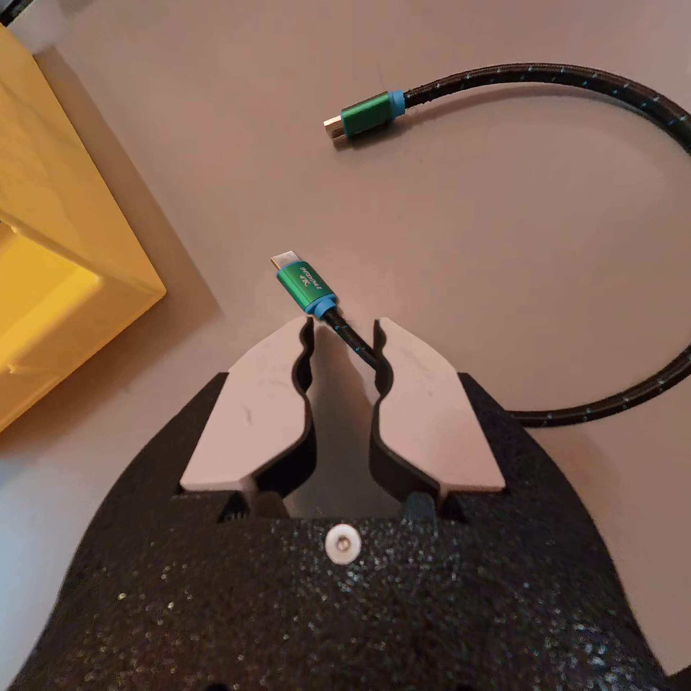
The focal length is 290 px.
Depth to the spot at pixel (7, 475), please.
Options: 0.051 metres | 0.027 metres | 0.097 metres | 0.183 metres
0.183 metres
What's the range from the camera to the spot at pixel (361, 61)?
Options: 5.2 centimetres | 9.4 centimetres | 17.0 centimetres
17.0 centimetres
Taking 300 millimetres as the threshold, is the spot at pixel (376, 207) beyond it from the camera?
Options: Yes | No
No
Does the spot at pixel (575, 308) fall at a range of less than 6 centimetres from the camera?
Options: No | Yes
No
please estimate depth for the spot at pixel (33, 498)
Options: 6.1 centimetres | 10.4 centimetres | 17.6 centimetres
17.6 centimetres
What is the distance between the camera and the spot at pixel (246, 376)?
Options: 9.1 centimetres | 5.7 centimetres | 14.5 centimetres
9.1 centimetres
